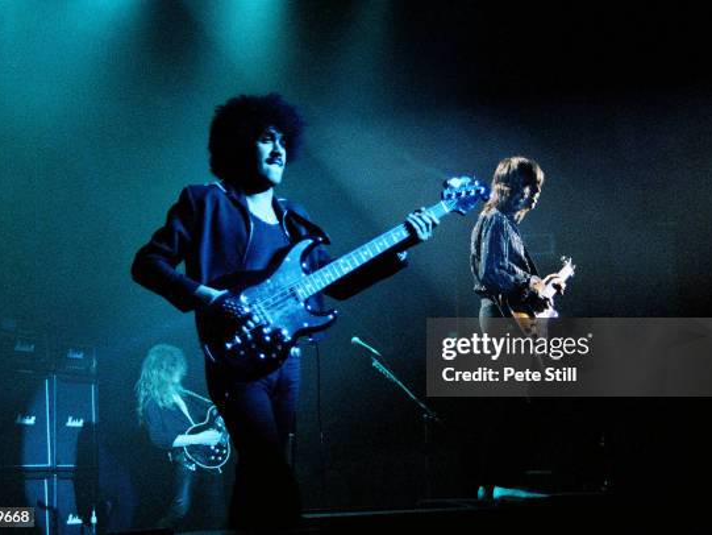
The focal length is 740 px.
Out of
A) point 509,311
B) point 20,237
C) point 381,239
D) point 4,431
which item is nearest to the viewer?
point 381,239

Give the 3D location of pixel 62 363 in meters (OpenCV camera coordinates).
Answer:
(-2.41, 0.78, 6.04)

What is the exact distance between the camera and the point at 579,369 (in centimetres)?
588

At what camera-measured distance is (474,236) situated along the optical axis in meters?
4.66

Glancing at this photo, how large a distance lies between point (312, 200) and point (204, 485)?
9.10ft

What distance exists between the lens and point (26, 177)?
6375 mm

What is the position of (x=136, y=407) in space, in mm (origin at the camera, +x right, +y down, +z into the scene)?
(-1956, 1247, 6553)

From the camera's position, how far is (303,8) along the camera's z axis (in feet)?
21.4

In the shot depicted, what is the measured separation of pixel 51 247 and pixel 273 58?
8.66 feet

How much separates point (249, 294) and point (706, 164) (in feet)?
17.9

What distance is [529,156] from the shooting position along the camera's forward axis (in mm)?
7001

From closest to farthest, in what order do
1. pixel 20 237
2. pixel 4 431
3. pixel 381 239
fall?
pixel 381 239, pixel 4 431, pixel 20 237

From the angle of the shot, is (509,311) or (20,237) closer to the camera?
(509,311)

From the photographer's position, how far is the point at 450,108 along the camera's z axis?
23.1ft

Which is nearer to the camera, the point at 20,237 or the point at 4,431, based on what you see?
the point at 4,431

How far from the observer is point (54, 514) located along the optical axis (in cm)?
566

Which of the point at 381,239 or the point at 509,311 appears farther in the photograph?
the point at 509,311

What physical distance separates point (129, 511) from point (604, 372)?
13.8 ft

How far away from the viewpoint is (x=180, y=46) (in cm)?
636

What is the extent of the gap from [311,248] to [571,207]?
434cm

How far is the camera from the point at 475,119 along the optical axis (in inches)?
278

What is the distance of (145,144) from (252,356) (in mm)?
4297

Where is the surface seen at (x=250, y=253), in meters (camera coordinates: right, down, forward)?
(-0.45, -0.06, 3.15)
